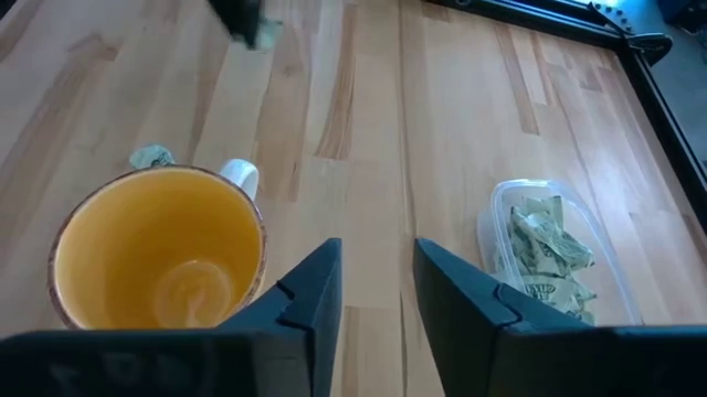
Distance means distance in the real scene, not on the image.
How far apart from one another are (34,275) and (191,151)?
0.431 feet

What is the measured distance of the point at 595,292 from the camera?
29.2 centimetres

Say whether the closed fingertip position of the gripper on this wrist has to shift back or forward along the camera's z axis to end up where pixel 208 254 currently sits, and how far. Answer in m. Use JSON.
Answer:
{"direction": "forward", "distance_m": 0.128}

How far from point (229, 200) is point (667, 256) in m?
0.430

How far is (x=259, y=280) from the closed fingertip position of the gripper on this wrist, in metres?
0.075

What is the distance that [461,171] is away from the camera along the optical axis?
0.354 m

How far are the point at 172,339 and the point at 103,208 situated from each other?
16.1cm

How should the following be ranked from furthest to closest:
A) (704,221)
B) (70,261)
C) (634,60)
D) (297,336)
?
(634,60), (704,221), (70,261), (297,336)

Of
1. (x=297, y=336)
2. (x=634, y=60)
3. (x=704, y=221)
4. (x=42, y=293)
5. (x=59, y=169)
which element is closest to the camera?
(x=297, y=336)

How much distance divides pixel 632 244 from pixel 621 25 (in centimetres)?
36.6

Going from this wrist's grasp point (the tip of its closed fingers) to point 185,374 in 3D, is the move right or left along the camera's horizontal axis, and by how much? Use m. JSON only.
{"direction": "left", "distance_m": 0.027}

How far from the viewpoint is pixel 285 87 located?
0.352m

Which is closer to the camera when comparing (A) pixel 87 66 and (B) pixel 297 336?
(B) pixel 297 336

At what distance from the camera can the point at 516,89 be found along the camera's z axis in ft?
1.435

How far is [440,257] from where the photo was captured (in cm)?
9.1

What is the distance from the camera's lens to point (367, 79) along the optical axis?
0.384 m

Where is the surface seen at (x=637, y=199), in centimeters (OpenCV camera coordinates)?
(31.8, 0.2, 39.5)

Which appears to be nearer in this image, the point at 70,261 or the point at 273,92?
the point at 70,261

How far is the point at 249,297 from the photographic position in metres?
0.156

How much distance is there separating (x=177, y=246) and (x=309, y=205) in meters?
0.108

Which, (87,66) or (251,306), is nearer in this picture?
(251,306)

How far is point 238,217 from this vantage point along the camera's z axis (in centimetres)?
18.5

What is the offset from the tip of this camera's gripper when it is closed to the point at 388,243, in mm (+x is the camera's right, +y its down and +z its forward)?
(20, 20, 189)

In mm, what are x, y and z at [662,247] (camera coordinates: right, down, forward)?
(322, 52, 368)

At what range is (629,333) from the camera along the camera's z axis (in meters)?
0.037

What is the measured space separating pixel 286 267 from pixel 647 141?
0.476m

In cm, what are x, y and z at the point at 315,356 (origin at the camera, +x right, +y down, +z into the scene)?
(-0.6, 2.7, 6.1)
